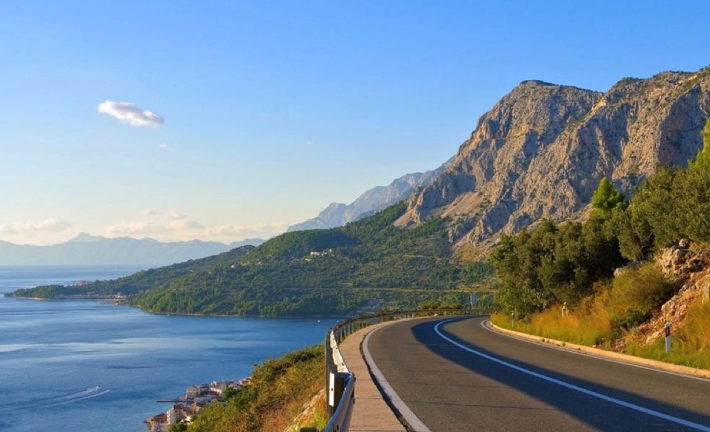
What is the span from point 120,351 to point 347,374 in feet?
269

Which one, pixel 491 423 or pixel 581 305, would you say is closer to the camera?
pixel 491 423

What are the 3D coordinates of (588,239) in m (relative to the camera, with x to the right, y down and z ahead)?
(9.28, 0.94, 24.92)

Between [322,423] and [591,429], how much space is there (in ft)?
10.3

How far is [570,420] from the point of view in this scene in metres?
7.50

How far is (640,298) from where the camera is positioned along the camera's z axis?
57.0 ft

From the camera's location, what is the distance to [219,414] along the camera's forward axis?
21575 millimetres

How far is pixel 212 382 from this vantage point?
54487 mm

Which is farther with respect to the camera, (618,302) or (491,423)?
(618,302)

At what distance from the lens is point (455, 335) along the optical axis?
2777cm

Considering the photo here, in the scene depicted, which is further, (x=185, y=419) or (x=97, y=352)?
(x=97, y=352)

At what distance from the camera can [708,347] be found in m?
12.7

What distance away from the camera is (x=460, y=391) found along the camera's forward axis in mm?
10407

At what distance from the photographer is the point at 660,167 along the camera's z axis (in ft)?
100

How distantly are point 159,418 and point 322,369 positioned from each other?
22.9 m

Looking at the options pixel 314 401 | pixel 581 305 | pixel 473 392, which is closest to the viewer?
pixel 473 392

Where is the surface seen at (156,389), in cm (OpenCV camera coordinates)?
(-1693, 1490, 5590)

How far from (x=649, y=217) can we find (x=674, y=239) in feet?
4.59

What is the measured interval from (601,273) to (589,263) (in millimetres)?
599

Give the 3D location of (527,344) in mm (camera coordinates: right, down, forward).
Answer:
(5946, 4433, 21770)

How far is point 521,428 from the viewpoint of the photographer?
7.09m

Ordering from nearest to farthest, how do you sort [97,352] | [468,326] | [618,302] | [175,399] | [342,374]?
1. [342,374]
2. [618,302]
3. [468,326]
4. [175,399]
5. [97,352]

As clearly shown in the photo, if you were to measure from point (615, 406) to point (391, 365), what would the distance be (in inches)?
296
